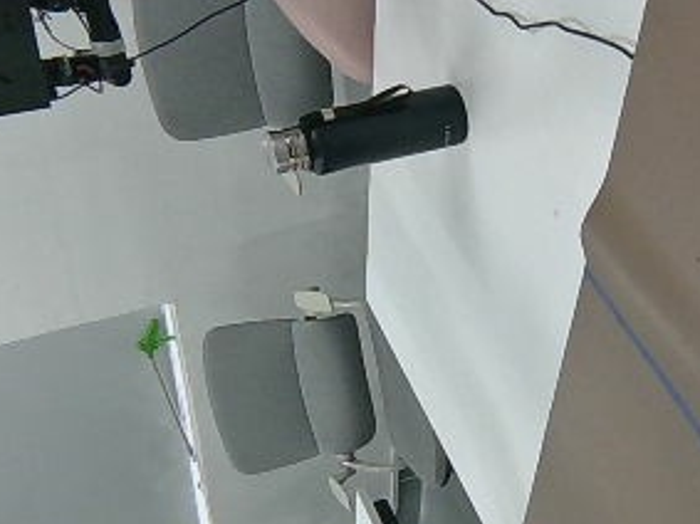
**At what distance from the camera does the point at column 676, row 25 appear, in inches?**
about 27 inches

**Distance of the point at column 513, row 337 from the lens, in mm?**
about 1347 millimetres

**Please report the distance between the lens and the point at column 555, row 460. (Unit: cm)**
about 104 centimetres

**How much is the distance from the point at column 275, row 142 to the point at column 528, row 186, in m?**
about 0.29 metres

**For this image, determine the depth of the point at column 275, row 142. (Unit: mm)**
about 1301 millimetres

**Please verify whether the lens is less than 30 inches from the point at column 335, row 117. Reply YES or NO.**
NO

